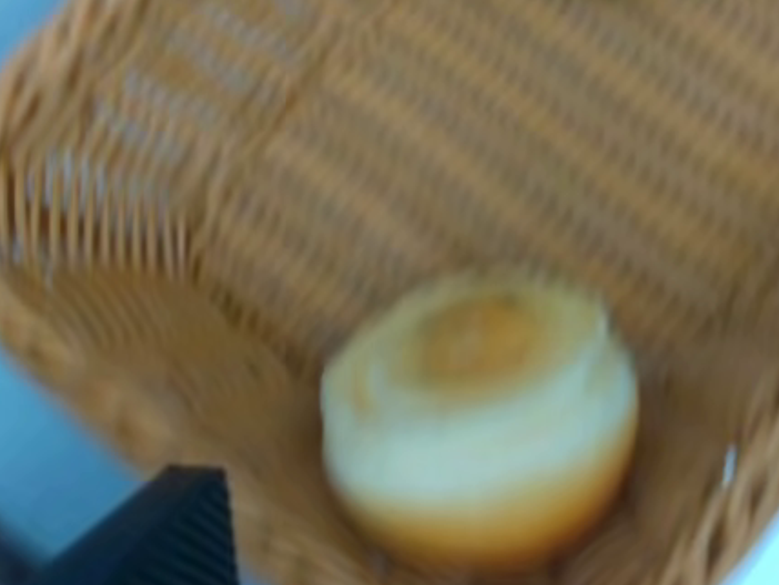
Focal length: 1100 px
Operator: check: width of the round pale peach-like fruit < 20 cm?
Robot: yep
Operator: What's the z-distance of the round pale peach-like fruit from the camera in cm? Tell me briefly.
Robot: The camera sees the round pale peach-like fruit at a depth of 22.8 cm.
